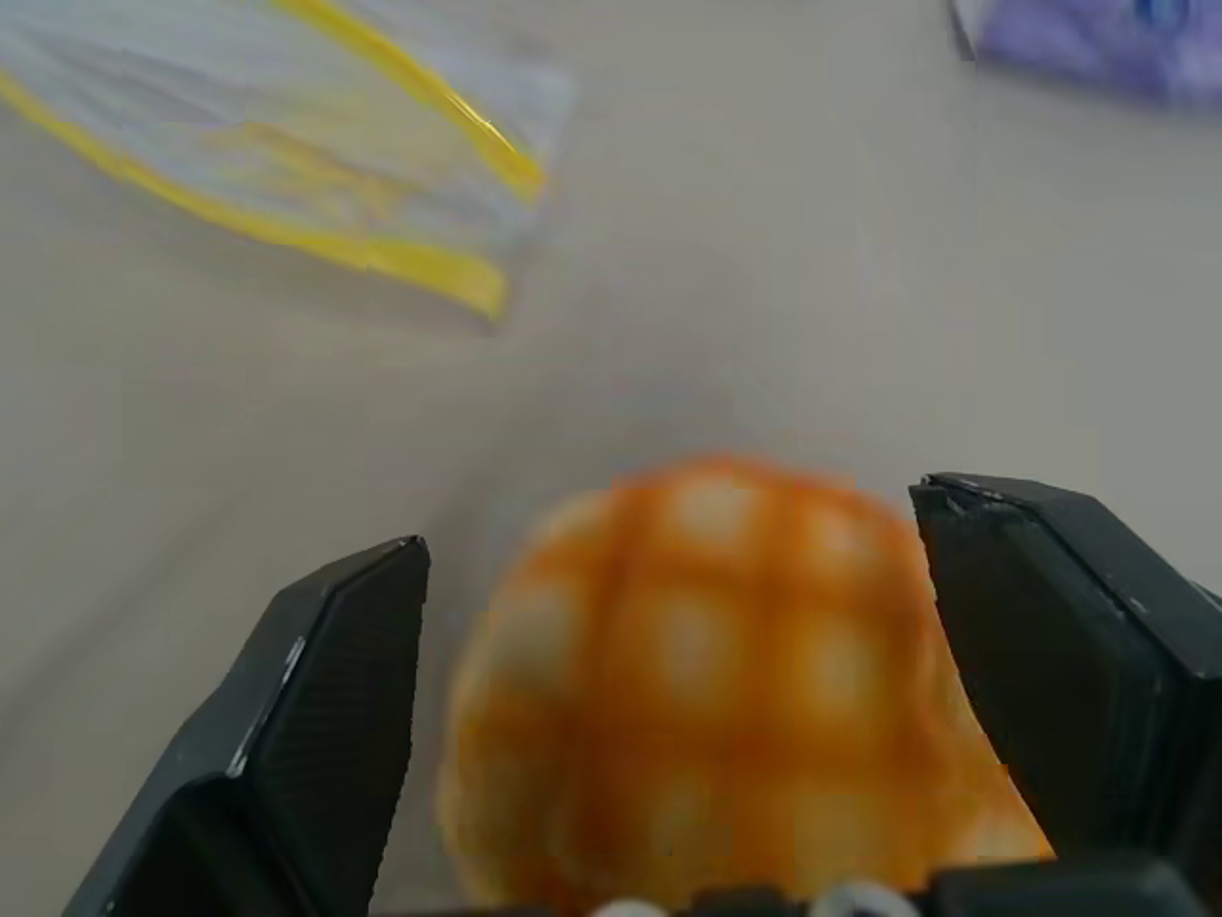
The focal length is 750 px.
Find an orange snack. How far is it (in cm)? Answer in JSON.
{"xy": [716, 698], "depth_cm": 8.7}
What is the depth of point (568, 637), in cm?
9.1
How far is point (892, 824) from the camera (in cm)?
8.3
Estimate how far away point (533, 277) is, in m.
0.176
